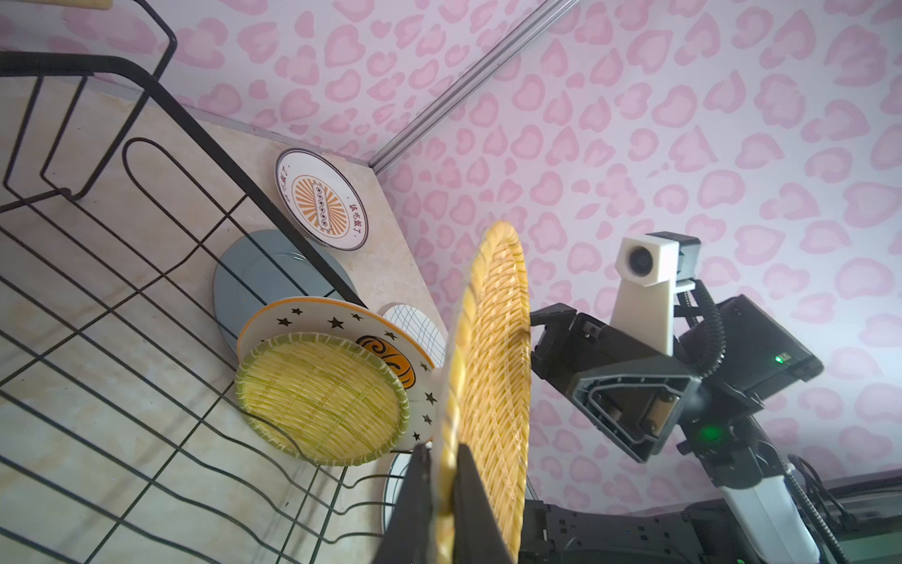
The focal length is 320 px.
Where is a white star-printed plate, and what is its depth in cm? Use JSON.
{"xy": [327, 316], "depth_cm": 28.6}
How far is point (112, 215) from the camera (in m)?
0.32
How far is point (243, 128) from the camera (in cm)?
54.0
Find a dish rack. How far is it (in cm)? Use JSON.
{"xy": [117, 359], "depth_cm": 27.9}
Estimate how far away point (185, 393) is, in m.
0.31
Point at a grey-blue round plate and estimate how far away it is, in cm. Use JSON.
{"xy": [236, 304], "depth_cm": 38.6}
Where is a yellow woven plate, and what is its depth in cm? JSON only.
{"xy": [311, 382], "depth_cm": 32.4}
